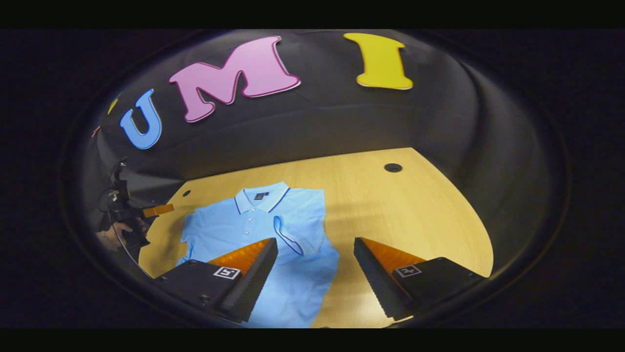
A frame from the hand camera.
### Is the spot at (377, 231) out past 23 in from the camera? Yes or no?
No.

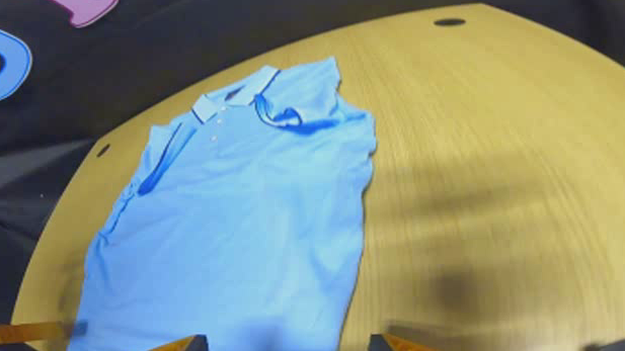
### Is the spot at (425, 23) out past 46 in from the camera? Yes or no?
No.

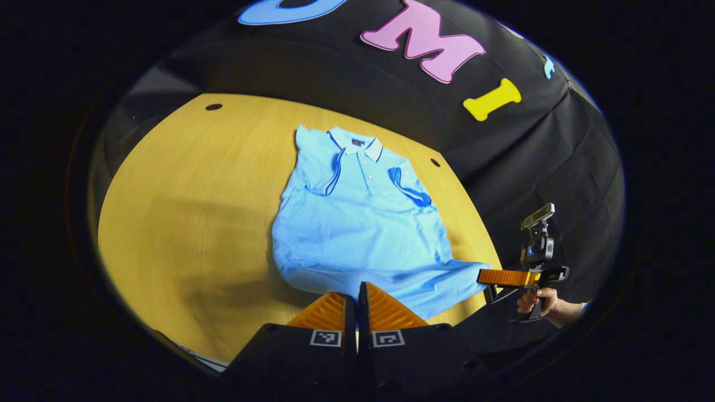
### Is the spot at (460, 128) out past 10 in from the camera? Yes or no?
Yes.

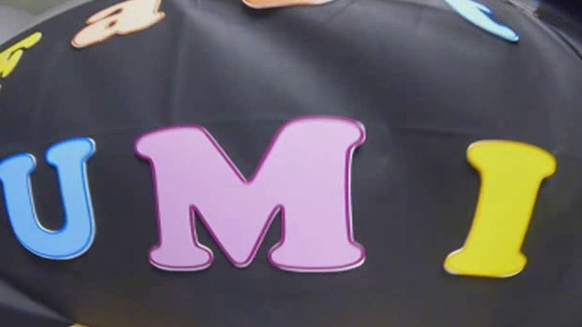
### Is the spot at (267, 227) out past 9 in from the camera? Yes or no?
Yes.

